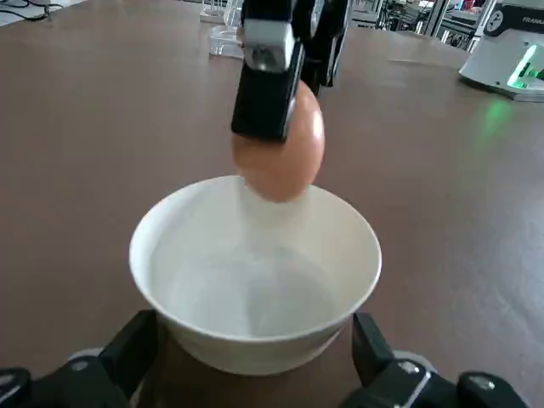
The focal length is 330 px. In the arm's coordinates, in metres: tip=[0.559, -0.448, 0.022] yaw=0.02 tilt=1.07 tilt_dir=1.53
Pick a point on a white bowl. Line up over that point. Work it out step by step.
White bowl: pixel (256, 280)
Going straight down, the gripper lands at: (253, 334)
Error right in the image ≈ 0.000 m
Error up in the image ≈ 0.032 m
Image right, in the arm's axes = (cos(yaw), sin(yaw)) = (cos(0.02), sin(0.02)) = (1.000, 0.020)
Image up, in the arm's axes = (-sin(yaw), cos(yaw)) = (-0.020, 1.000)
Move = error right × image right + error up × image up = 0.000 × (1.000, 0.020) + 0.032 × (-0.020, 1.000) = (-0.001, 0.032) m
New position = tip + move = (0.559, -0.448) + (-0.001, 0.032) = (0.558, -0.416) m
Distance to move = √((-0.001)² + 0.032²) = 0.032 m
Lined up to begin with (within 0.02 m)? 0.032 ≥ 0.02, so no
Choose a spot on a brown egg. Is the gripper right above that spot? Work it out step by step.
Brown egg: pixel (278, 170)
Going straight down, the gripper lands at: (253, 334)
Error right in the image ≈ 0.004 m
Error up in the image ≈ 0.044 m
Image right, in the arm's axes = (cos(yaw), sin(yaw)) = (cos(0.02), sin(0.02)) = (1.000, 0.020)
Image up, in the arm's axes = (-sin(yaw), cos(yaw)) = (-0.020, 1.000)
Move = error right × image right + error up × image up = 0.004 × (1.000, 0.020) + 0.044 × (-0.020, 1.000) = (0.003, 0.044) m
New position = tip + move = (0.559, -0.448) + (0.003, 0.044) = (0.562, -0.404) m
Distance to move = √(0.003² + 0.044²) = 0.044 m
Lined up (within 0.02 m)? 0.044 ≥ 0.02, so no
